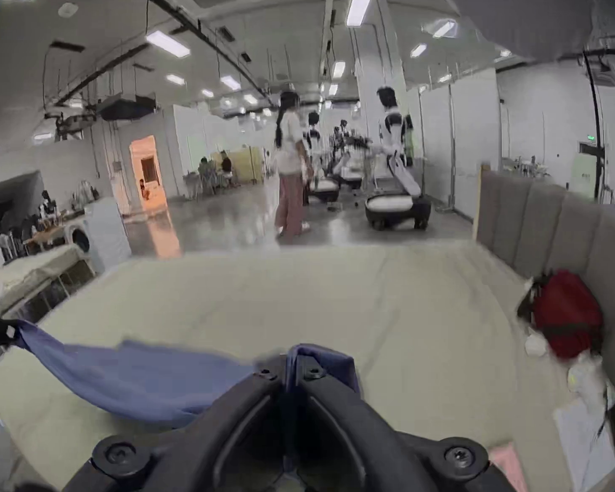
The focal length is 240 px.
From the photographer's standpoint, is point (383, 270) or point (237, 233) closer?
point (383, 270)

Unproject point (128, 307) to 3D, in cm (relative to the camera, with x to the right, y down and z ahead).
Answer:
(-67.8, 22.6, 71.9)

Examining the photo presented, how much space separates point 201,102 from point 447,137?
737.3 cm

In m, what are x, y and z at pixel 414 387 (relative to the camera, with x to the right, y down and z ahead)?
(0.215, 0.271, 0.383)

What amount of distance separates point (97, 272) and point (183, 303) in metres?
2.505

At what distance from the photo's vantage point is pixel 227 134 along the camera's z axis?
7193mm

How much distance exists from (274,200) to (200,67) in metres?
5.498

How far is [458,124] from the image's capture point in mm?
2448

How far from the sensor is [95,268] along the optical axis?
209.7cm

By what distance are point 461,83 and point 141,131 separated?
8149 millimetres

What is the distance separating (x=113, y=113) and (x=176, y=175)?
283.5cm

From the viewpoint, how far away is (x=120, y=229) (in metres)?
2.449

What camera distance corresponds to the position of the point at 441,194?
10.766ft

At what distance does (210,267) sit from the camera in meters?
0.993

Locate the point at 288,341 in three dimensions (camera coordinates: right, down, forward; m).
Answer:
(-0.045, 0.232, 0.546)

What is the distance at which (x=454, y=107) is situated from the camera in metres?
2.417

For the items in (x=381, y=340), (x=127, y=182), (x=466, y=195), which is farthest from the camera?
(x=127, y=182)

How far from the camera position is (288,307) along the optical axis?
0.680 metres

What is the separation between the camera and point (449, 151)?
111.20 inches

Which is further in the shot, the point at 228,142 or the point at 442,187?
the point at 228,142

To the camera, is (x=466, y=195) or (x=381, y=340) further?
(x=466, y=195)

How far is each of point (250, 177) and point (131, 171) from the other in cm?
408.6

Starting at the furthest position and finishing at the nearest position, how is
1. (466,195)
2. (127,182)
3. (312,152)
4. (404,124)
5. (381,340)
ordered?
(127,182), (312,152), (466,195), (404,124), (381,340)
